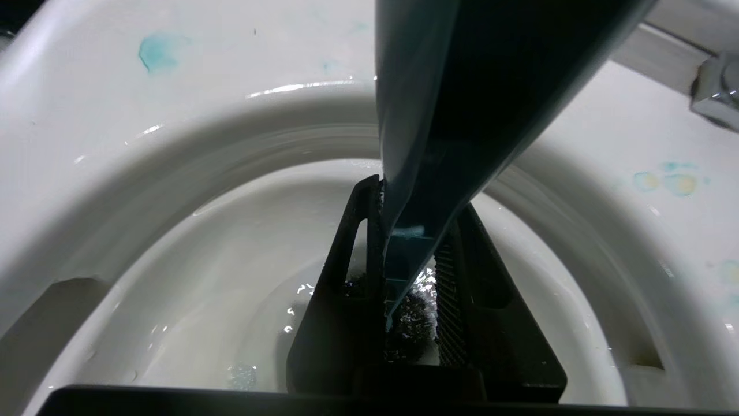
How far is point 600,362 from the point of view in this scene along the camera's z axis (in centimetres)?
18.8

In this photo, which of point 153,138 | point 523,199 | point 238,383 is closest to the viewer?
point 153,138

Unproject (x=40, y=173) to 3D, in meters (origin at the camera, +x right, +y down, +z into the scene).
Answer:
(-0.117, -0.013, 0.129)

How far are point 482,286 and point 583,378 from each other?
0.504ft

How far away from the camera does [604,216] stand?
14.5 centimetres

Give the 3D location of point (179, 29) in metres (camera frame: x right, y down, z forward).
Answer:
(-0.075, -0.071, 0.144)

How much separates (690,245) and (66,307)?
24.5 cm

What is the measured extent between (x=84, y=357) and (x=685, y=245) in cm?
25.7

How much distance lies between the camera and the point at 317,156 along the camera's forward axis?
0.180 meters

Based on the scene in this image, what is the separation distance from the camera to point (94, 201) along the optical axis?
0.135 meters

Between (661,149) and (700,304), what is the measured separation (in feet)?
0.190

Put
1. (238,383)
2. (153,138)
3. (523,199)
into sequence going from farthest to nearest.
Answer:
(238,383), (523,199), (153,138)

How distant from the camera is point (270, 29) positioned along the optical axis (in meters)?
0.145

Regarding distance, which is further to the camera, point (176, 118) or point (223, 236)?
point (223, 236)

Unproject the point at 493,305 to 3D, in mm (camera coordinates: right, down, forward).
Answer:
(28, 22, 84)

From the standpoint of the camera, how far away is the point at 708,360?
5.35 inches

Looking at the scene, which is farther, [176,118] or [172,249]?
[172,249]

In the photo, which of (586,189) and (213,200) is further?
(213,200)

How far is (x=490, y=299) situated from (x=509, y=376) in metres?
0.019

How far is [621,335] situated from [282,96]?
0.619ft

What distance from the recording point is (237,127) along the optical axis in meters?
0.150

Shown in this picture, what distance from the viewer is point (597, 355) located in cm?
18.8

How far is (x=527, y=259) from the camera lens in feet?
0.626
